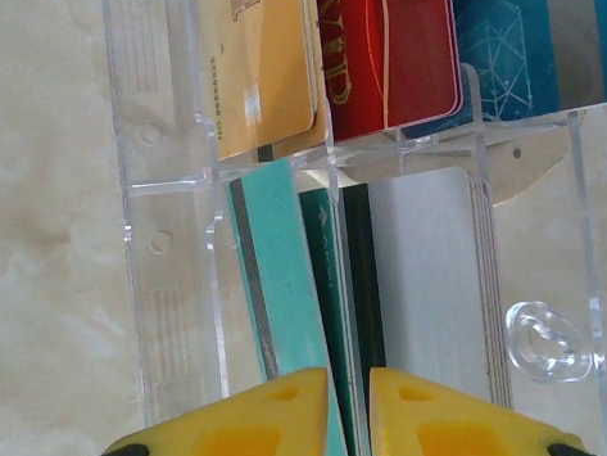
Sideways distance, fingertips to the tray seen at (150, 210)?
6.6 cm left
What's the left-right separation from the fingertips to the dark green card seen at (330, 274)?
0.4 cm left
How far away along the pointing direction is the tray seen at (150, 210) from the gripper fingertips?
approximately 8.3 cm
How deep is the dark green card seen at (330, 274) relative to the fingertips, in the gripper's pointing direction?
approximately 2.4 cm
